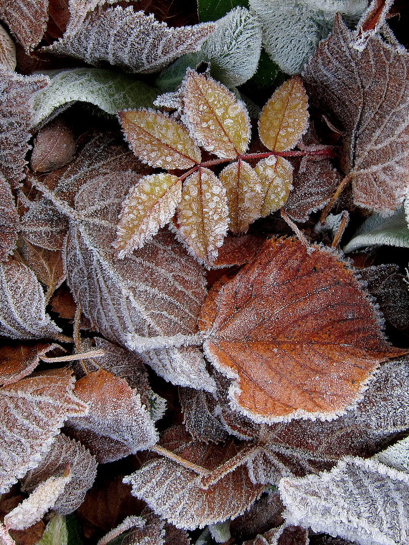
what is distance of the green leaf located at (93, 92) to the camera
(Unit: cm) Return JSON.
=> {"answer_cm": 23}
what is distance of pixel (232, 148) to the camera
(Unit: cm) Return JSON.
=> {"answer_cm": 23}
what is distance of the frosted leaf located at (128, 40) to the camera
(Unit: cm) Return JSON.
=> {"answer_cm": 23}
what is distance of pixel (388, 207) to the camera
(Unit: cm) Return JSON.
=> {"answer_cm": 24}
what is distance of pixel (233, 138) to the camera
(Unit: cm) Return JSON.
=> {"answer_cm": 23}
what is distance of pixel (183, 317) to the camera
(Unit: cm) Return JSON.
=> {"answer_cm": 25}
